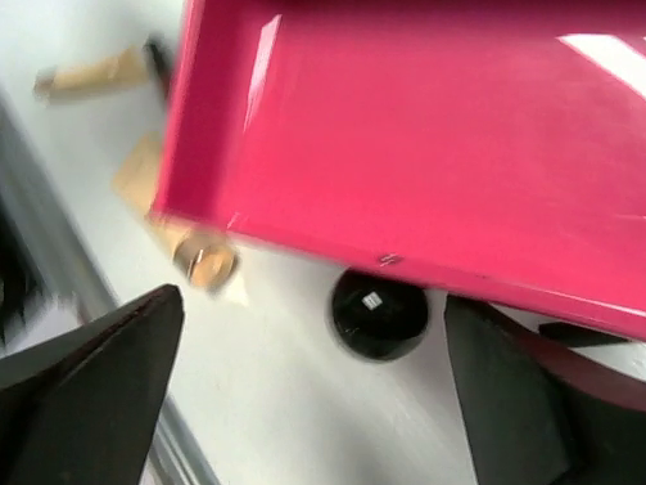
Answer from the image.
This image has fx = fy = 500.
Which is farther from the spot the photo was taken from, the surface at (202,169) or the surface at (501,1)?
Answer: the surface at (202,169)
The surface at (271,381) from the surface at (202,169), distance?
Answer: 0.171 meters
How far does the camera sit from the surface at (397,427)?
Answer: 0.275 meters
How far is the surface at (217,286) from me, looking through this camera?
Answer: 0.347 meters
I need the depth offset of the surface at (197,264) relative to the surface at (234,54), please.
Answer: 0.133 meters
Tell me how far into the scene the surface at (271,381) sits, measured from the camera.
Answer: 0.316 meters
